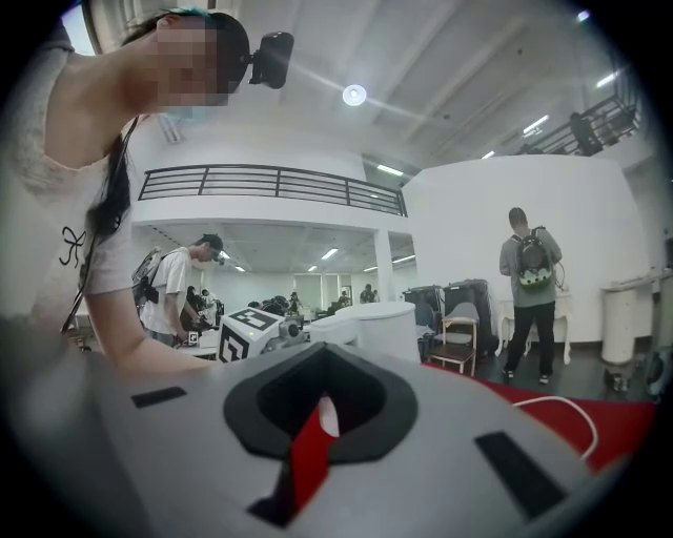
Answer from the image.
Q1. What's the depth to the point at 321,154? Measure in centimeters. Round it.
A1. 315

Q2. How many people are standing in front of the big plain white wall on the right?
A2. One

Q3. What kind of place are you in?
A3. A large indoor hall with a balcony

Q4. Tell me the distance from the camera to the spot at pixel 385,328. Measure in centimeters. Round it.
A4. 20

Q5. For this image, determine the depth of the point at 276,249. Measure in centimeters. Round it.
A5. 406

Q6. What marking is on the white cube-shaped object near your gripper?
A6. Black square marker patterns

